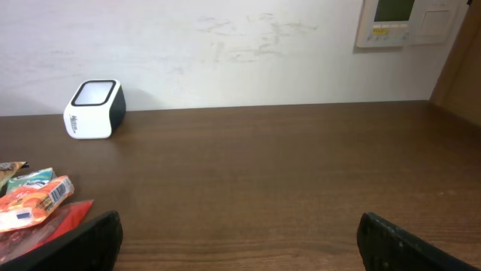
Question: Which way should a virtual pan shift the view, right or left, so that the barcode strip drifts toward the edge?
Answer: right

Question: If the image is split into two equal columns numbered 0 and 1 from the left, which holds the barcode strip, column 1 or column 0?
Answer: column 0

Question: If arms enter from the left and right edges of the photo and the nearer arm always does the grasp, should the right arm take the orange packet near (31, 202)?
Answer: no

